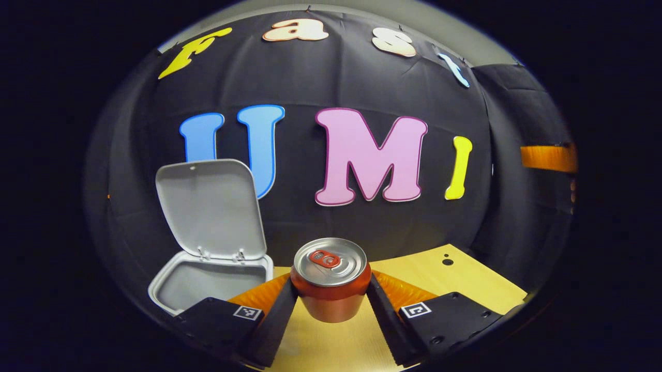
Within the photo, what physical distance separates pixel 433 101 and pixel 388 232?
1.911 ft

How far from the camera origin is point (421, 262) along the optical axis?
0.586 m

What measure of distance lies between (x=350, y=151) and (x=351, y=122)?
0.090 meters

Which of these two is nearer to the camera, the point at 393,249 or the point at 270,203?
the point at 270,203

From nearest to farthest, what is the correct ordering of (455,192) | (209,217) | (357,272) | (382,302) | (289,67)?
1. (382,302)
2. (357,272)
3. (209,217)
4. (289,67)
5. (455,192)

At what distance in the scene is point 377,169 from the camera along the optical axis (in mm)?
464

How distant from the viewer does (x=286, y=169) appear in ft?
1.424

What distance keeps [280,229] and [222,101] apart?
0.482 m

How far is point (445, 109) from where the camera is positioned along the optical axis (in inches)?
17.88

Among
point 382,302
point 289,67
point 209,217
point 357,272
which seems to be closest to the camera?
point 382,302

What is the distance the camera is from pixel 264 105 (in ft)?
1.194

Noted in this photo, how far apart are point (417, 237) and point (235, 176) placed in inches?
27.16

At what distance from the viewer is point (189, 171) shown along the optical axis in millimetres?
183

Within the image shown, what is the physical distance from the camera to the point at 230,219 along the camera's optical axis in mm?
232

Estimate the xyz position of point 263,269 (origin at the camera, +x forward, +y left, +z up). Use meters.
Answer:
(0.256, 0.125, -0.167)

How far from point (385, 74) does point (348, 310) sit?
0.632m

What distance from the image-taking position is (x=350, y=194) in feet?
1.590

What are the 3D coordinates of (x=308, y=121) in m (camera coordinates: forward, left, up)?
(0.405, 0.060, 0.207)

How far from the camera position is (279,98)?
1.211 ft

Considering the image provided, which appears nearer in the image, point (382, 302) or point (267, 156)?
point (382, 302)

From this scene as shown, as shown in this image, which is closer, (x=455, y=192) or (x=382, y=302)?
(x=382, y=302)

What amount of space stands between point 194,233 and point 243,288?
175mm

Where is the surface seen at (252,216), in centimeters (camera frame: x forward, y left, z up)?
(24.1, 12.5, -4.7)
